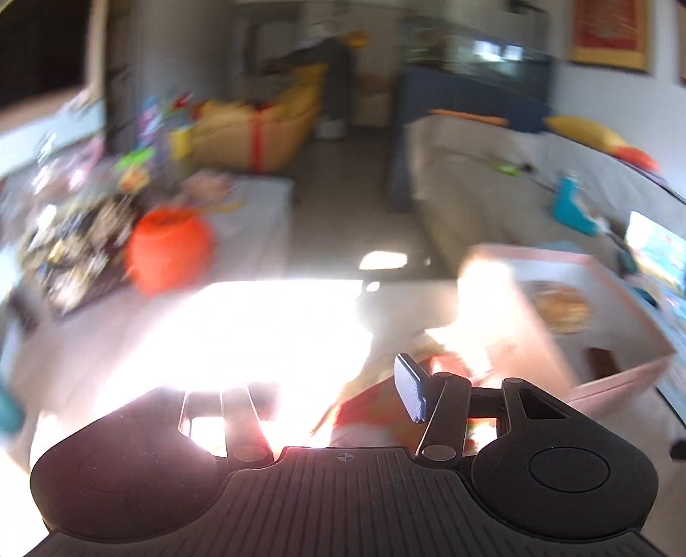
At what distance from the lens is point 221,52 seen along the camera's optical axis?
3286mm

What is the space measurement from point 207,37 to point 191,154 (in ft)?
9.436

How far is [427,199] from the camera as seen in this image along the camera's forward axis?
59.55 inches

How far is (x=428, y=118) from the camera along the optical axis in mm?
1519

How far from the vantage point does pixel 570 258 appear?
0.344m

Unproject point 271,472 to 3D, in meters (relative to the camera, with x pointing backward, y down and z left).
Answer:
(-0.055, 0.037, 0.014)

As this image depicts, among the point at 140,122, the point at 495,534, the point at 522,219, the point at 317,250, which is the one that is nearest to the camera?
the point at 495,534

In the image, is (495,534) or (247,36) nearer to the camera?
(495,534)

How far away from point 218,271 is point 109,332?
0.240m

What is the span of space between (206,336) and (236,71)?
5.027m

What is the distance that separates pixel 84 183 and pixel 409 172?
1634 mm

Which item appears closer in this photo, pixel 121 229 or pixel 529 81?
pixel 121 229

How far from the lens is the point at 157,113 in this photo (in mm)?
2419

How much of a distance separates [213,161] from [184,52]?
7.828 ft

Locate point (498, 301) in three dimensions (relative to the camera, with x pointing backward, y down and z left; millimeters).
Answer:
(-261, 16, -136)

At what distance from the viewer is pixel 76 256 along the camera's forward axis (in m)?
0.407

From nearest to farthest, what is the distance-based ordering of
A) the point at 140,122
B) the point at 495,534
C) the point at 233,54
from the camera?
the point at 495,534 → the point at 140,122 → the point at 233,54

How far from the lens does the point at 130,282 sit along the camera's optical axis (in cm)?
48.6

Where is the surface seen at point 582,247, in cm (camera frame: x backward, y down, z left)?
(-72.6, -10.5, -67.8)

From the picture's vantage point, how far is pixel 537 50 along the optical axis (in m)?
1.377

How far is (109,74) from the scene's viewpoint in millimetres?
1432

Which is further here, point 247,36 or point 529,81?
point 247,36

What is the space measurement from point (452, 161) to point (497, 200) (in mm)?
494
